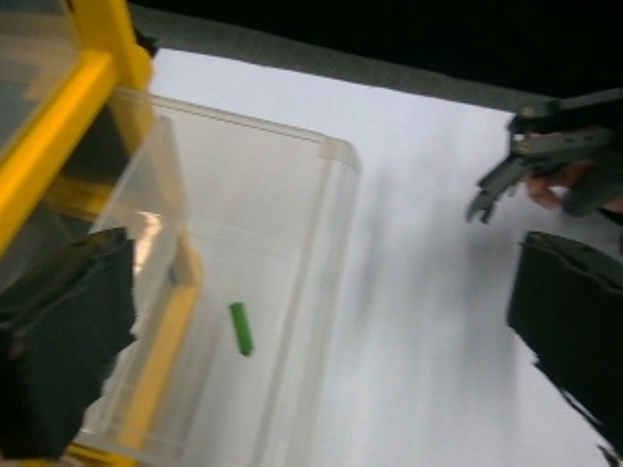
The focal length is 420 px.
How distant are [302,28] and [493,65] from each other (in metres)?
0.598

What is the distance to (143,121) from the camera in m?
0.171

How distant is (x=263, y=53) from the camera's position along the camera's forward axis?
4.404 feet

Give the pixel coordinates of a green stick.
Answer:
(242, 327)

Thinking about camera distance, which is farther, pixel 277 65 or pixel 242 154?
pixel 277 65

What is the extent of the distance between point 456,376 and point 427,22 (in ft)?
3.924

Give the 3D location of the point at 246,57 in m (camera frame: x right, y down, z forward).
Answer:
(-0.208, -0.558, 1.320)

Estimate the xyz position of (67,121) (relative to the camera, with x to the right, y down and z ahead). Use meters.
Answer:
(-0.080, -0.037, 0.132)

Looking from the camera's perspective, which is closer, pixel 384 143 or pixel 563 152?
pixel 563 152

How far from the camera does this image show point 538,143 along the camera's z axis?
251 millimetres

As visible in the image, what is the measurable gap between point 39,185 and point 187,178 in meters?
0.074

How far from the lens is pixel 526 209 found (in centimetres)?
41.1

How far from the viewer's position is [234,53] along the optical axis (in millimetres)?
1326

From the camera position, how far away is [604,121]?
0.253m

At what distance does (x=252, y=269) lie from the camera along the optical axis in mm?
246

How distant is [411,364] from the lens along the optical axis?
31.9 cm

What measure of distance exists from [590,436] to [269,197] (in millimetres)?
288

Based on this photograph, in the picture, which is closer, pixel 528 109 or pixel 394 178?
pixel 528 109
